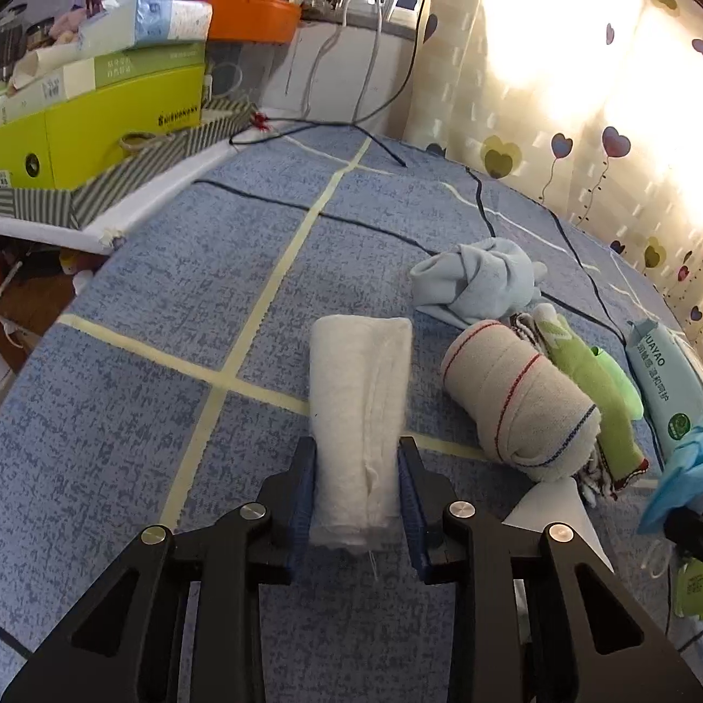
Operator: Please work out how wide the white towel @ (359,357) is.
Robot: 31 mm
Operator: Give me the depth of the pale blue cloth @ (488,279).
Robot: 171 mm
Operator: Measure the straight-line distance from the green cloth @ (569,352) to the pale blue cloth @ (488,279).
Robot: 61 mm
